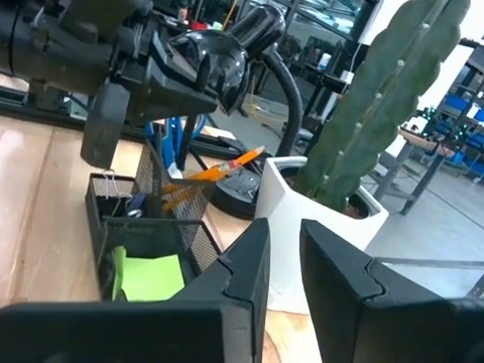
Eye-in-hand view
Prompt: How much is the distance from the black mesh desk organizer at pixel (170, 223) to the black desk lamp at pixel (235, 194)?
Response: approx. 6.8 in

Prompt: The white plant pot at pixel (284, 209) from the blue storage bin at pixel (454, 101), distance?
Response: approx. 206.2 in

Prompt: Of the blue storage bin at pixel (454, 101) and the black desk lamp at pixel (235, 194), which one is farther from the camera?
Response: the blue storage bin

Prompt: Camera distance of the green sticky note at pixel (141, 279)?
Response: approx. 12.3 in

